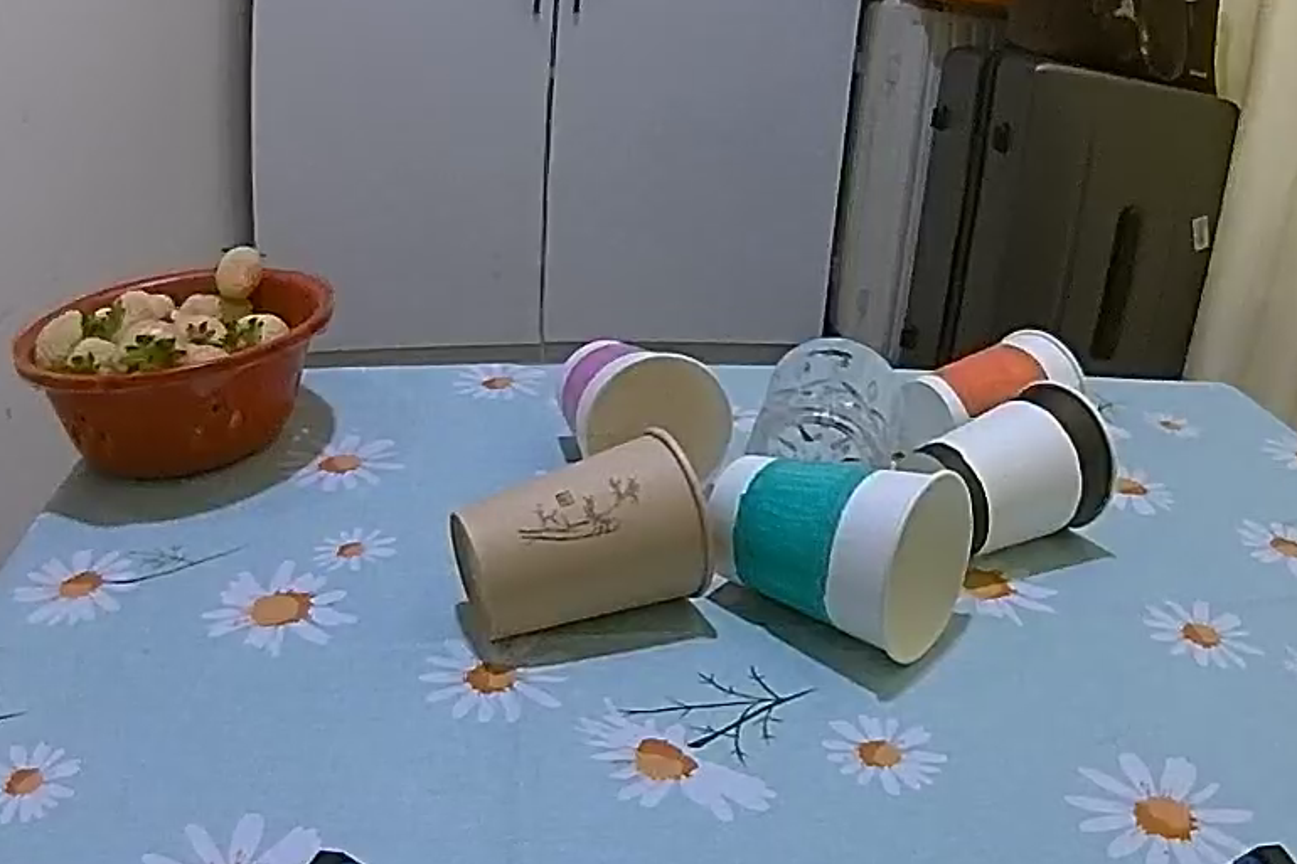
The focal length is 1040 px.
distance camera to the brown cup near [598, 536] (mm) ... 378
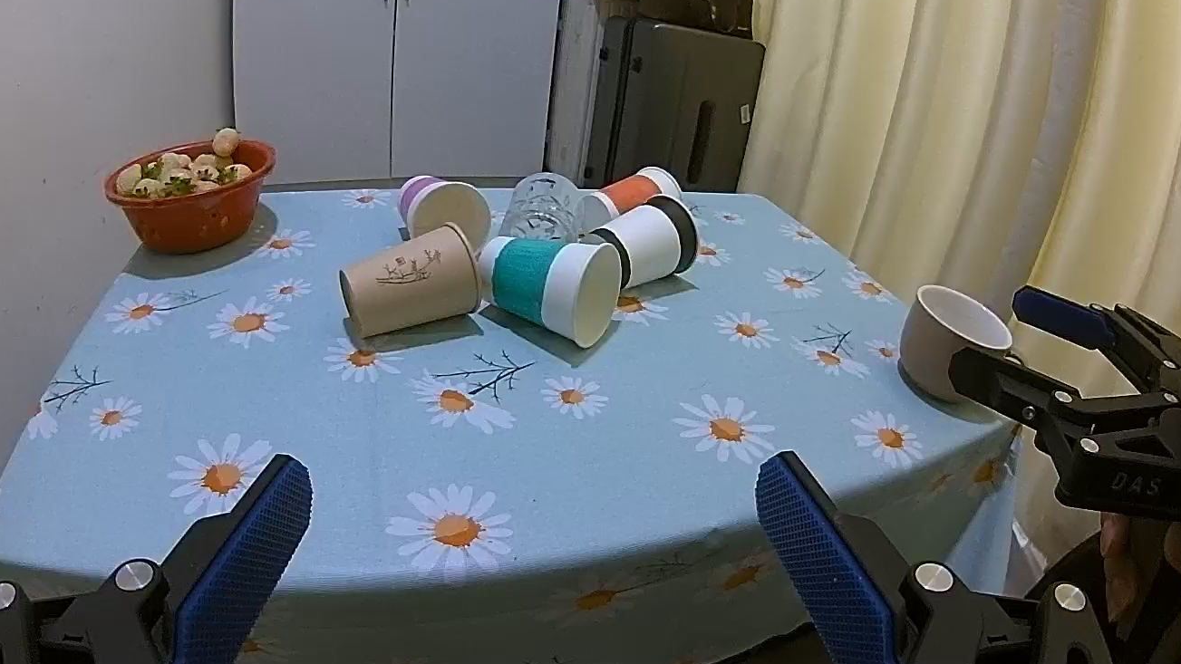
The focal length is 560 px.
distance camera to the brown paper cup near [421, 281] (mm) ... 377
